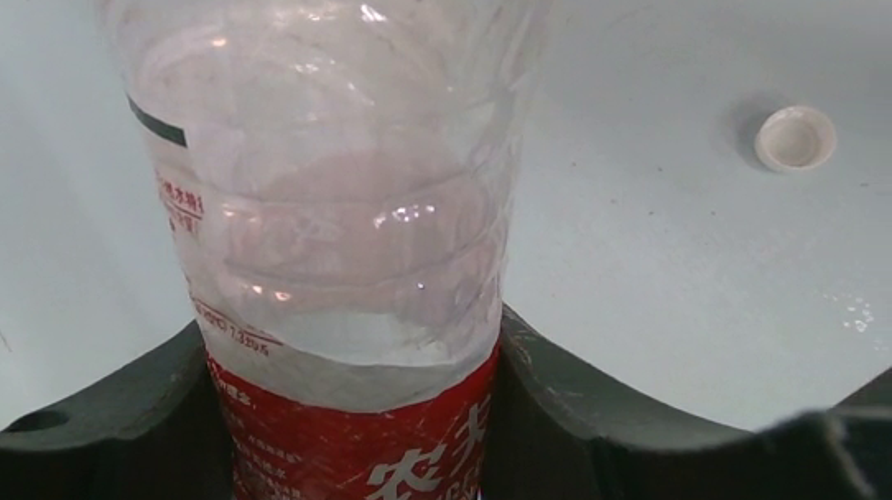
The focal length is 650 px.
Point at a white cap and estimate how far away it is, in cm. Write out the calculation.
Location: (799, 137)
Edge pixels: (795, 106), (795, 171)
Apparent size = 171 - 106 = 65 px
Physical size ~ 3.2 cm
Distance = focal length * physical size / apparent size = 650 * 3.2 / 65 = 32.0 cm
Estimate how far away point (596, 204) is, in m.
0.336
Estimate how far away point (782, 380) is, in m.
0.301
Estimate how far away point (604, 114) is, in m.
0.341
